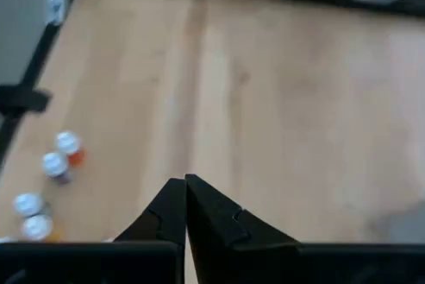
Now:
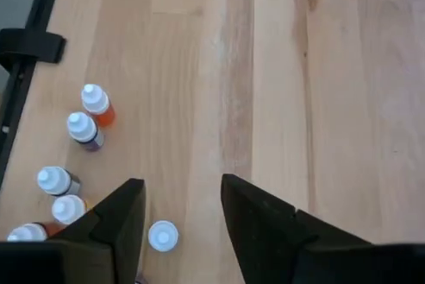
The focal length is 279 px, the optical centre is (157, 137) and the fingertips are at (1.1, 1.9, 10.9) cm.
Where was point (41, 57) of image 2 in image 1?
[30, 107]
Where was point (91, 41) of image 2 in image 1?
[71, 97]
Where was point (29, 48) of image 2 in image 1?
[21, 101]
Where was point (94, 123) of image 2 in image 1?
[66, 161]
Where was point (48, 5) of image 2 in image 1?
[40, 68]
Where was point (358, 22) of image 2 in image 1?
[276, 95]
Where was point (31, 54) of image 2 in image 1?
[21, 105]
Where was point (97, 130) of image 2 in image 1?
[68, 168]
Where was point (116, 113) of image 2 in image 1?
[85, 154]
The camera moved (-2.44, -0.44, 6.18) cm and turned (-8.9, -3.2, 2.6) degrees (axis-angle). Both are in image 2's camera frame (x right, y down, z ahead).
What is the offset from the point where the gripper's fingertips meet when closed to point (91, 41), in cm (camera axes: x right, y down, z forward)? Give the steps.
Same point in image 1: (71, 97)
Lens distortion: small
Without the rotation = (71, 97) rotated by (8.9, 3.2, -2.6) degrees = (82, 56)
Disparity in y = 56 − 41 = 15 px
Pixels from centre = 56 − 137 = -81 px
Depth = (focal length × move down − pixels from centre × move ahead) / disparity = (279 × (-0.44) − (-81) × 6.18) / 15 = (-122.76 − (-500.58)) / 15 = 377.82 / 15 = 25.2 cm
Right of the camera = (x − centre x) × depth / focal length = (91 − 157) × 25.2 / 279 = -6.0 cm
Down from the camera = (y − centre y) × depth / focal length = (41 − 137) × 25.2 / 279 = -8.7 cm
Offset = (right, down, depth) − fingertips = (-6.0, -8.7, 25.2) − (1.1, 1.9, 10.9) = (-7.1, -10.6, 14.3) cm
Between the fingers? no
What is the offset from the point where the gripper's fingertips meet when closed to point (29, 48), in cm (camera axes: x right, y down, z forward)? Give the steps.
Same point in image 1: (21, 101)
Lens distortion: small
Without the rotation = (21, 101) rotated by (8.9, 3.2, -2.6) degrees = (34, 63)
Disparity in y = 63 − 48 = 15 px
Pixels from centre = 63 − 137 = -74 px
Depth = (focal length × move down − pixels from centre × move ahead) / disparity = (279 × (-0.44) − (-74) × 6.18) / 15 = (-122.76 − (-457.32)) / 15 = 334.56 / 15 = 22.3 cm
Right of the camera = (x − centre x) × depth / focal length = (29 − 157) × 22.3 / 279 = -10.2 cm
Down from the camera = (y − centre y) × depth / focal length = (48 − 137) × 22.3 / 279 = -7.1 cm
Offset = (right, down, depth) − fingertips = (-10.2, -7.1, 22.3) − (1.1, 1.9, 10.9) = (-11.3, -9.0, 11.4) cm
Between the fingers? no
